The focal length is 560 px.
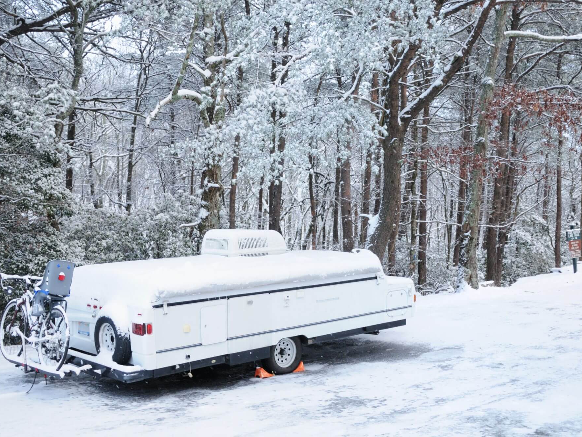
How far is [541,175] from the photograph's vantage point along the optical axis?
25078 mm

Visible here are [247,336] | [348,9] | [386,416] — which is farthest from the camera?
[348,9]

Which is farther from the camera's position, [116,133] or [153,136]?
[116,133]

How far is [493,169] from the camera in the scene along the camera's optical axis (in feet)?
57.6

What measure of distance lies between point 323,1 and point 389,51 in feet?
6.97

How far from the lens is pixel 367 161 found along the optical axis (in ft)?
80.1

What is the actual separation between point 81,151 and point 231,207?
574 centimetres

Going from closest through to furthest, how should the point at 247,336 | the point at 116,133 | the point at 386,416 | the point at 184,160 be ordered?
1. the point at 386,416
2. the point at 247,336
3. the point at 184,160
4. the point at 116,133

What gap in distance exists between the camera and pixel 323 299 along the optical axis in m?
8.46

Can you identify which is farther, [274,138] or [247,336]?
[274,138]

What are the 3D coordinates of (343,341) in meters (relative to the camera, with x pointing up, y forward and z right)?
(-2.30, 10.51, 0.98)

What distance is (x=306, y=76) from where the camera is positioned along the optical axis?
51.2 feet

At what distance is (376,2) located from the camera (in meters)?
12.7

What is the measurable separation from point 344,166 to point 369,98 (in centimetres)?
330

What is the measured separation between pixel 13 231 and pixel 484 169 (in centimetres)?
1327

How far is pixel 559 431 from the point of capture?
5.44 metres

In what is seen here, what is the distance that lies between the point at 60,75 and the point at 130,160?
7301mm

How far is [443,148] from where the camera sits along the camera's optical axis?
17.7 meters

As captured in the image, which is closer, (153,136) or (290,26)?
(290,26)

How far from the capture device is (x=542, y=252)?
29136mm

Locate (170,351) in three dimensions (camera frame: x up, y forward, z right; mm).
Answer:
(-1580, 6668, -1433)

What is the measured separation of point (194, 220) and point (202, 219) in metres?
1.89

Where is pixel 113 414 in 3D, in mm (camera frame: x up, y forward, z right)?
(-2166, 6181, -1961)
